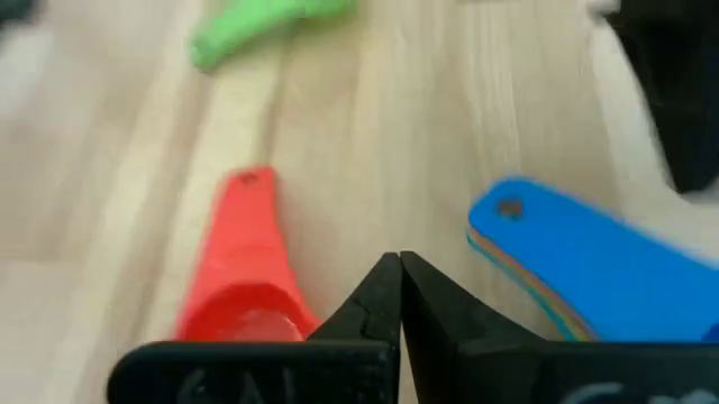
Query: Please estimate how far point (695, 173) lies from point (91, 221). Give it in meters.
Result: They're about 0.282 m apart.
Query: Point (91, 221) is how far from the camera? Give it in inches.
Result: Estimated at 8.0 in.
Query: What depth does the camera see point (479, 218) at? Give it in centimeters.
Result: 12.9 cm or so.
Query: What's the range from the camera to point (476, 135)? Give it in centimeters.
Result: I'd estimate 20.2 cm.
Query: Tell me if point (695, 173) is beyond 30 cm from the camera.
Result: no
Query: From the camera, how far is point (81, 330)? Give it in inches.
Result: That's 7.0 in.
